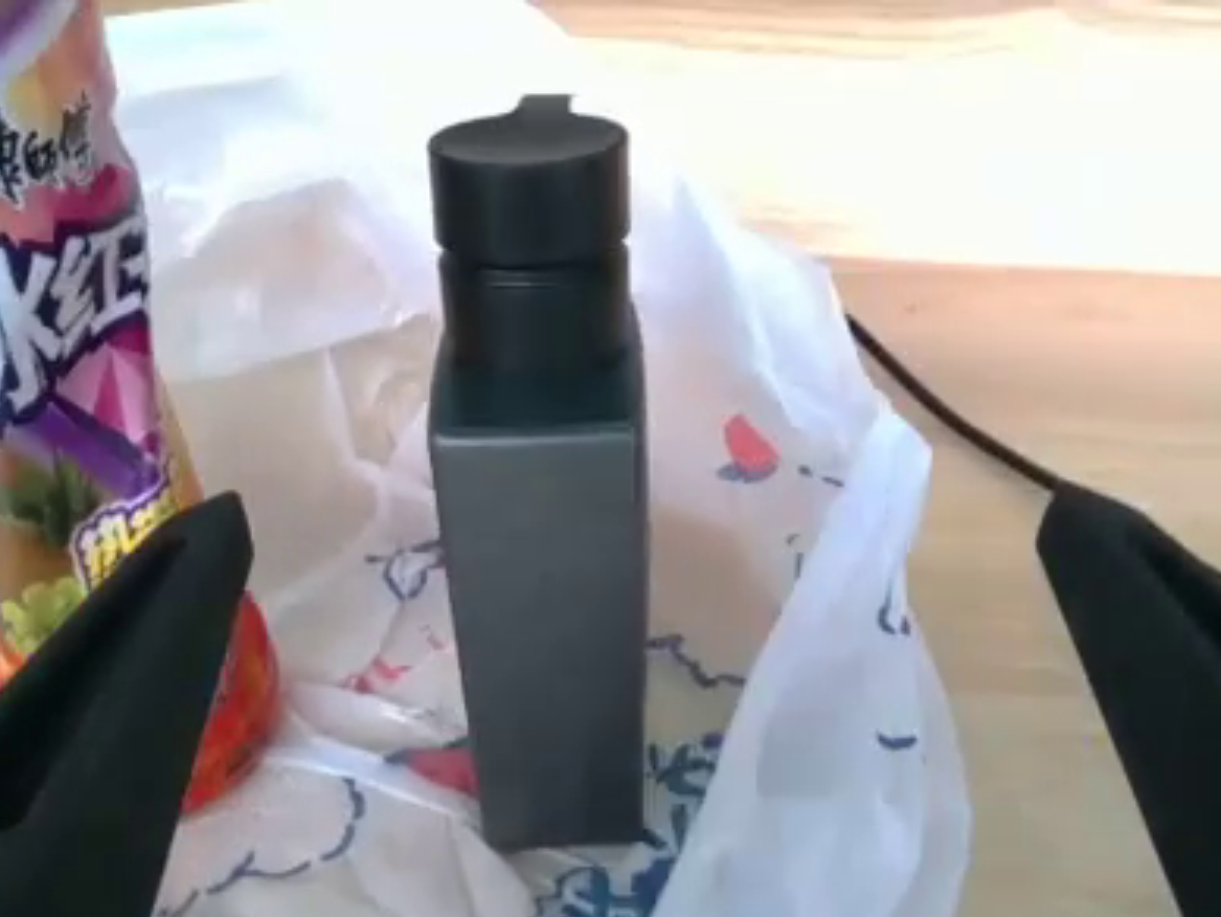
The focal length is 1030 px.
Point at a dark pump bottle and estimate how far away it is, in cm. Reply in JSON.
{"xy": [535, 419], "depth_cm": 15.7}
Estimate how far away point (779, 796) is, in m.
0.150
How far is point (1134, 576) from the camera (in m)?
0.105
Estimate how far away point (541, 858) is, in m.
0.211
